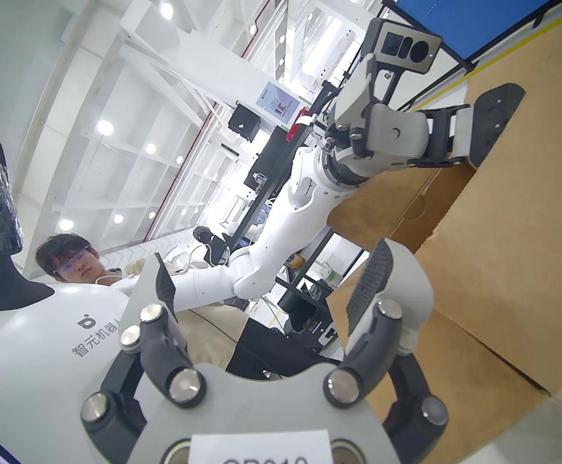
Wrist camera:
1. Checking: how far is the point at <198, 217> from my camera right now?
[1] 621.0cm [2] 1285.0cm
1
2. Tell which is farther away: the point at <304, 270> or the point at <436, 40>.
[1] the point at <304, 270> [2] the point at <436, 40>
1
3. Depth-wise, which is further back, the point at <180, 65> or the point at <204, 310>?
[1] the point at <204, 310> [2] the point at <180, 65>
2
4. Would the point at <232, 365> be farther from the viewpoint than the point at <89, 76>?
[1] No [2] Yes
1
5. How much distance lies between the point at <232, 365> and the point at <89, 76>, point to point?
[1] 380.4cm [2] 242.6cm
1
